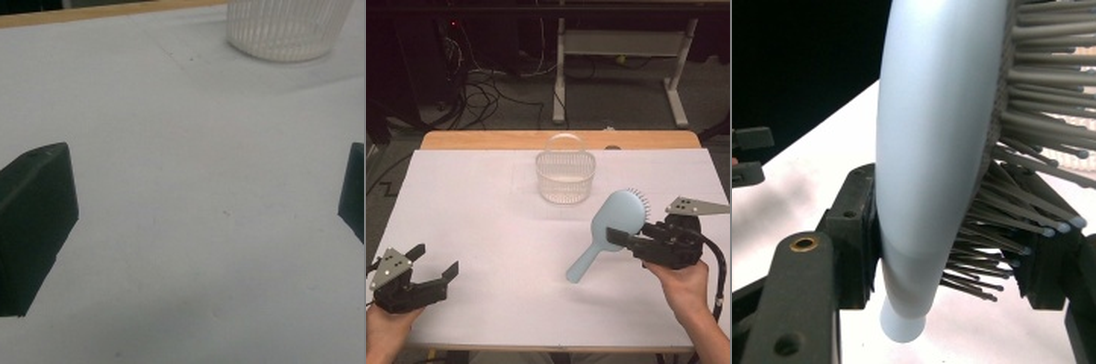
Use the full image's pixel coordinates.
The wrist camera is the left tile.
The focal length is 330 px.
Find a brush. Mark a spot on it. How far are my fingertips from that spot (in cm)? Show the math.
Where the fingertips would meet: pixel (207, 167), depth ~ 10.8 cm
Brush: pixel (288, 29), depth ~ 31.7 cm
Ahead = object depth - fingertip depth = 31.7 - 10.8 = 20.9 cm
Right of the fingertips ~ 8.8 cm
Down from the fingertips ~ -14.3 cm
Straight-line distance = sqrt(ahead**2 + right**2 + down**2) = sqrt(20.9**2 + 8.8**2 + (-14.3)**2) = 26.8 cm
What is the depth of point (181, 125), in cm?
25.7
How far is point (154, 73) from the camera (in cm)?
31.1
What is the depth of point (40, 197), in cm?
8.0
